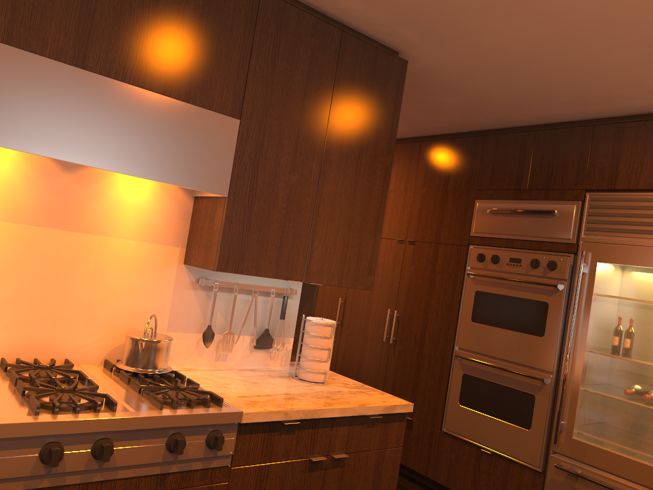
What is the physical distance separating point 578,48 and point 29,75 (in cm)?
222

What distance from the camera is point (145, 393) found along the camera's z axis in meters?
1.97

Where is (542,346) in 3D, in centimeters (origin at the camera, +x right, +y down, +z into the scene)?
(131, 62, 343)

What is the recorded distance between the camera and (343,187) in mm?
2665

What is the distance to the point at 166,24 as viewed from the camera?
6.83 ft

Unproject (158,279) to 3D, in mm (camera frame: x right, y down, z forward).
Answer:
(-728, 151, 2451)

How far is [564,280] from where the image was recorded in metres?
3.40

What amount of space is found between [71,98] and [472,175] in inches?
112

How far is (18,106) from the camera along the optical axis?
1798mm

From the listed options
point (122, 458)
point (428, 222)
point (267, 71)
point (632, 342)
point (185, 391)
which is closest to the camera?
point (122, 458)

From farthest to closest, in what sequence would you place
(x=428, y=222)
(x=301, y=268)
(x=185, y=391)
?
(x=428, y=222) > (x=301, y=268) > (x=185, y=391)

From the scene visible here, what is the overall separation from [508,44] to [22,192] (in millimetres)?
2144

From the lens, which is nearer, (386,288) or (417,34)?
(417,34)

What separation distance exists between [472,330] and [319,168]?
187 centimetres

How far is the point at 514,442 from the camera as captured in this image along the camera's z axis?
11.4 ft

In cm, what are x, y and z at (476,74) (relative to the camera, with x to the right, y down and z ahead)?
(80, -91, 301)

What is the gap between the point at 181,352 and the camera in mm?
2542

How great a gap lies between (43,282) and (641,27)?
2540 millimetres

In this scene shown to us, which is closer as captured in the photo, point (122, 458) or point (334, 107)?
point (122, 458)

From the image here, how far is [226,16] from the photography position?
2229mm

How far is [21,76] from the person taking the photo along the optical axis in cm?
180

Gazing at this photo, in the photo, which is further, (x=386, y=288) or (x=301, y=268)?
(x=386, y=288)

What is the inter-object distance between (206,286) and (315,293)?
75cm
